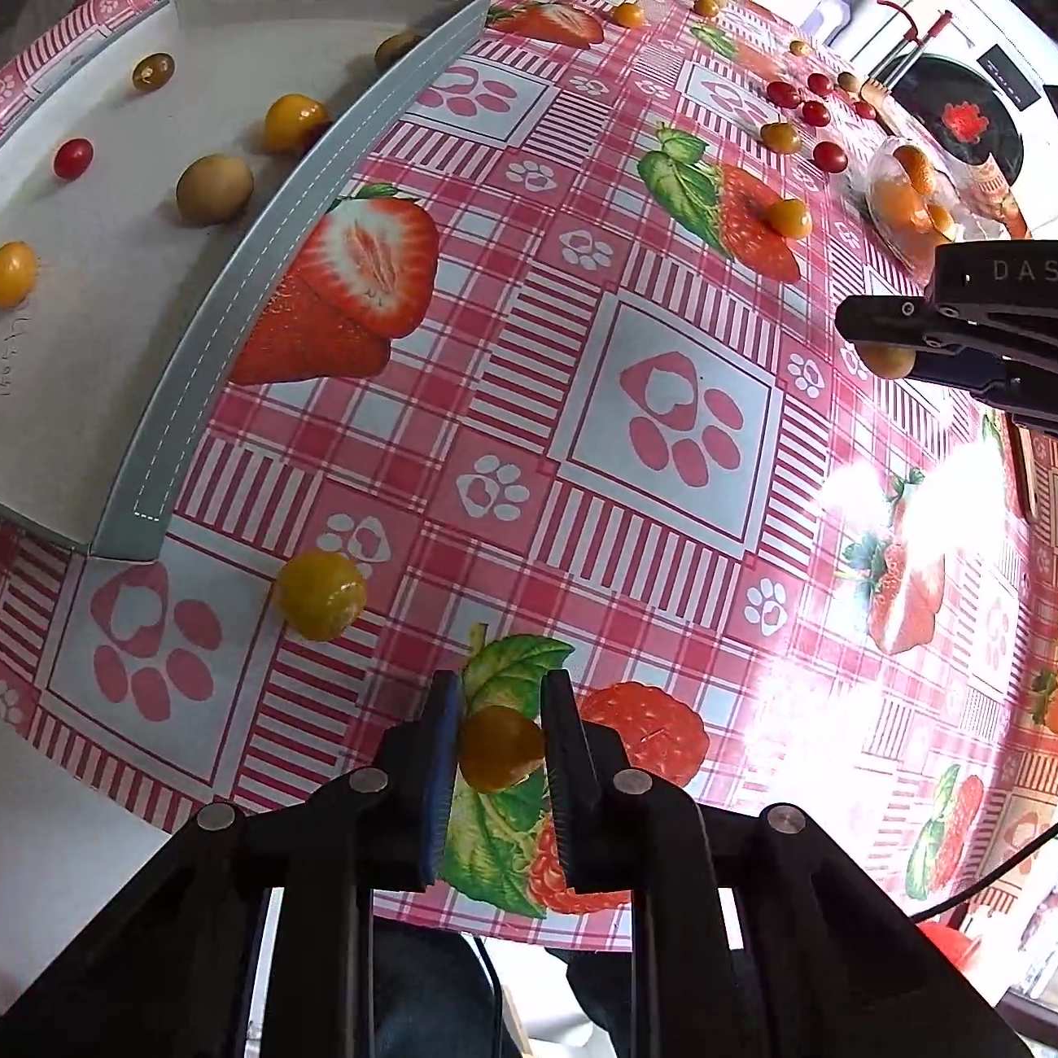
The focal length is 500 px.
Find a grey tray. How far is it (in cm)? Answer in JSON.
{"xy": [227, 343], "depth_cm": 11.4}
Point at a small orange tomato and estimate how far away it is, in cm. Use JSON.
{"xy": [500, 749], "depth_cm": 10.9}
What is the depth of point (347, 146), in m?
0.12
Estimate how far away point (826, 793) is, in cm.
15.1
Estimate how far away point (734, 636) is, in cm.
14.8
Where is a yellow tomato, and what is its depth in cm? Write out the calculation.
Pixel: (321, 592)
Edges: (301, 555), (340, 635)
Apparent size = sqrt((340 - 301)^2 + (635 - 555)^2) = 89 px
True size: about 2.1 cm
Depth = focal length * true size / apparent size = 500 * 2.1 / 89 = 11.8 cm
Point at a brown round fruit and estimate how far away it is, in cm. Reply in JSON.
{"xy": [214, 190], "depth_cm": 10.6}
